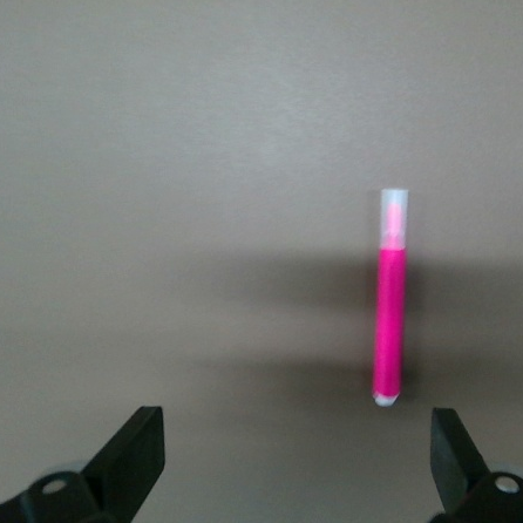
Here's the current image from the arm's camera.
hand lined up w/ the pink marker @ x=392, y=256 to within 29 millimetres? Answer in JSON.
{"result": false}
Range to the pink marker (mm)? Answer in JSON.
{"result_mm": 273}
